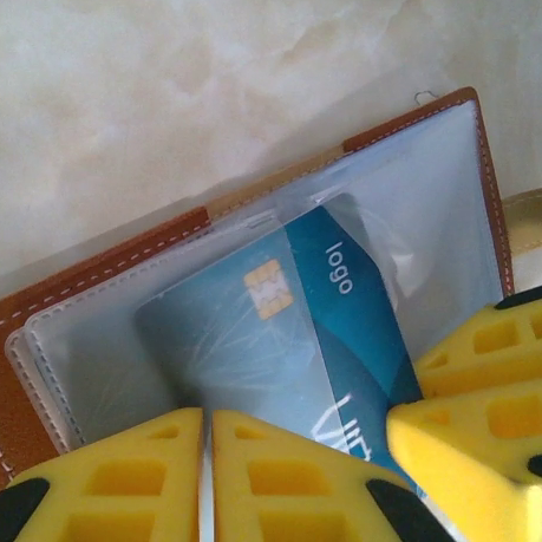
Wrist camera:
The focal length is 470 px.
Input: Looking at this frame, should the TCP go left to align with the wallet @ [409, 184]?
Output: no
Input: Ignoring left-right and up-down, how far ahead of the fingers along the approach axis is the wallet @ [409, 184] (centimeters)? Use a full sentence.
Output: The approach depth from the fingertips to the wallet @ [409, 184] is about 5.2 cm.
